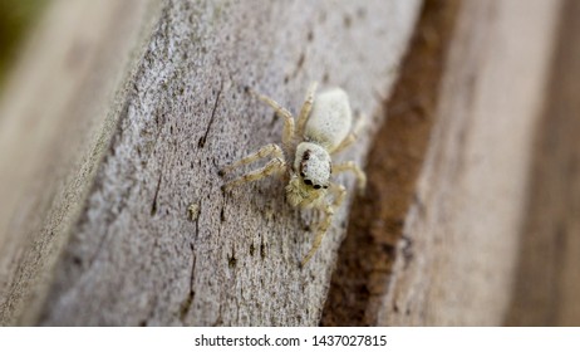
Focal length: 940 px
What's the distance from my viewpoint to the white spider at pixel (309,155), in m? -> 0.062 m
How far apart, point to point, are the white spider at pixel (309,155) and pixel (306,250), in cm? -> 0.9 cm
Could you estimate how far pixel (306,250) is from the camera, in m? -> 0.055 m
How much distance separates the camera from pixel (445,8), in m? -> 0.072 m
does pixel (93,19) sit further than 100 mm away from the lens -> no
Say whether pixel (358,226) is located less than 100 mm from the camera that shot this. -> yes
